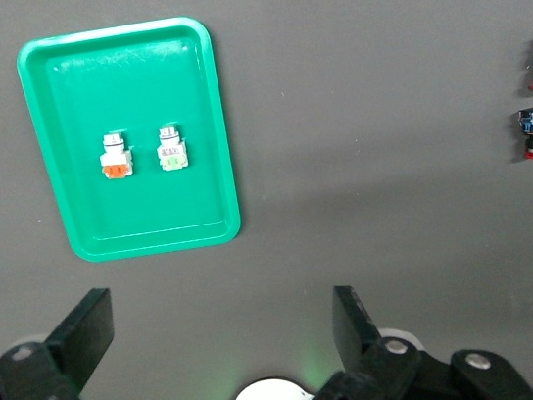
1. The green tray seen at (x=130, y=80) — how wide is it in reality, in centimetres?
26.6 cm
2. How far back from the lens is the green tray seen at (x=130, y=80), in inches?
21.4 in
